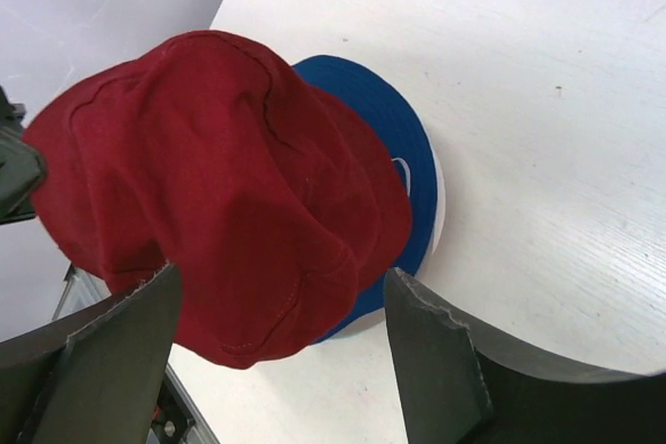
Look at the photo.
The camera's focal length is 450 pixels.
- fingertips to the blue hat near (339, 77): 10 inches
- the red hat near (198, 156) separation from fingertips: 3 inches
